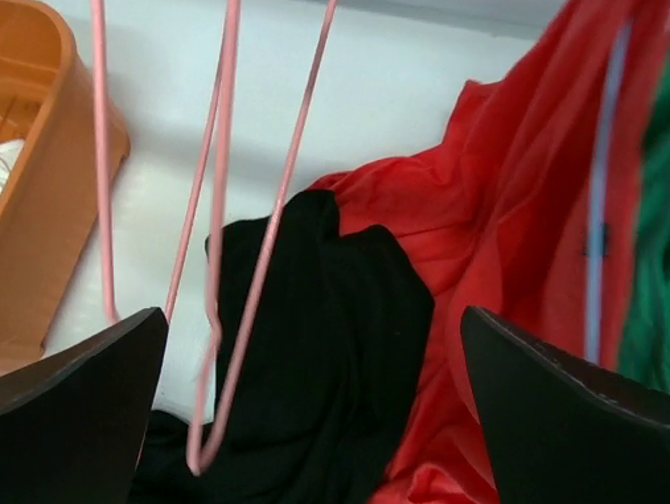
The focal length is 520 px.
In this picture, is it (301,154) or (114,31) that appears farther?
(114,31)

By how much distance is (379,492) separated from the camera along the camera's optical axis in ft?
1.42

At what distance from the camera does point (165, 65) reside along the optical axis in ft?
2.10

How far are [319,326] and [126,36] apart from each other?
468mm

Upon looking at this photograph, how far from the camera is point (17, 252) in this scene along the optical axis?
446 mm

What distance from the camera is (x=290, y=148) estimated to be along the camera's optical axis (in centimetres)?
58.5

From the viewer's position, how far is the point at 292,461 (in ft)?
1.52

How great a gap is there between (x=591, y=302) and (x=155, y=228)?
47.3cm

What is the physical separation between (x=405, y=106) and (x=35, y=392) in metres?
0.56

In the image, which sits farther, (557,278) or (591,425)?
(557,278)

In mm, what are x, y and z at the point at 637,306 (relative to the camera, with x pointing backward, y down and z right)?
(-341, 35, 198)

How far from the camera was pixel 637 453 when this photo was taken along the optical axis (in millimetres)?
70

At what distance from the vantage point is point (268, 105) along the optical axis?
2.005 feet

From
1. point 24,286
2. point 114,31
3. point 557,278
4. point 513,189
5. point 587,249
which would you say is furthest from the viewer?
point 114,31

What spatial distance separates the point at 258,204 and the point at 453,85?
26.2 cm

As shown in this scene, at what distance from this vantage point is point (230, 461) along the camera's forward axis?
0.47 m

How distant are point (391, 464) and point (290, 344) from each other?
0.14m

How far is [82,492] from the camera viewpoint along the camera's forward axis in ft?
0.32

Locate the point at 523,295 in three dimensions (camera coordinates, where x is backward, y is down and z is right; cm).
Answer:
(-37.1, 3.1, 13.4)

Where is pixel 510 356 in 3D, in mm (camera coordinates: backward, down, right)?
(-116, 23, 39)

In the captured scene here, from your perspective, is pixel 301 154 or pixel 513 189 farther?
pixel 301 154

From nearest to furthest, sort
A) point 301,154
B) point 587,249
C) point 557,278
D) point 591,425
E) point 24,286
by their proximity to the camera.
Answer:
point 591,425
point 587,249
point 557,278
point 24,286
point 301,154

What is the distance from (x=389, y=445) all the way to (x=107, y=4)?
653 millimetres
